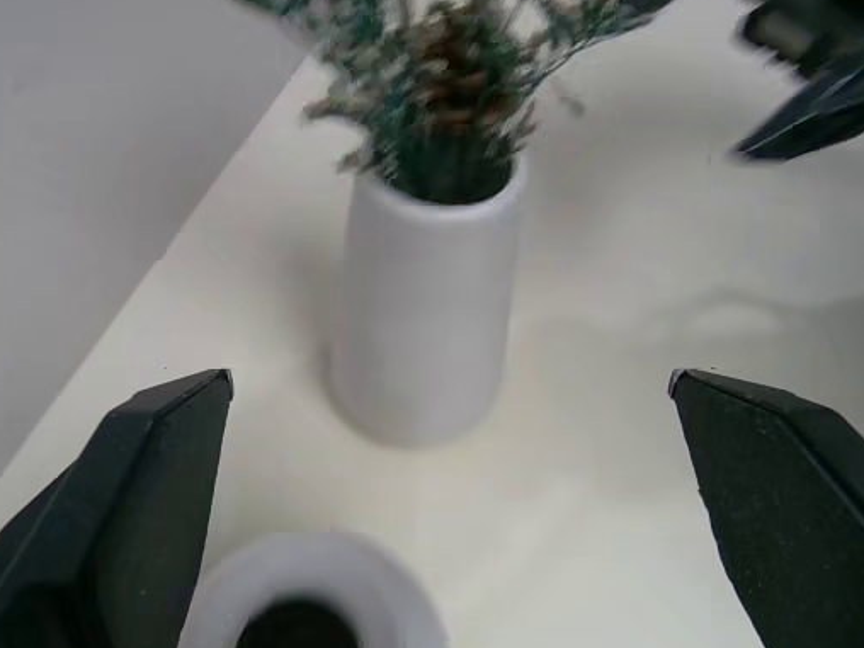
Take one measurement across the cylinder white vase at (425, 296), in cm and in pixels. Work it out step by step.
Real size: about 6.7 cm
Endpoints: (340, 286), (509, 307)
Size in the image = sqrt((509 - 340)^2 + (307 - 286)^2) = 170 px
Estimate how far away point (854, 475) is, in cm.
6.8
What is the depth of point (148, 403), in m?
0.081
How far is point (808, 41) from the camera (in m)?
0.188
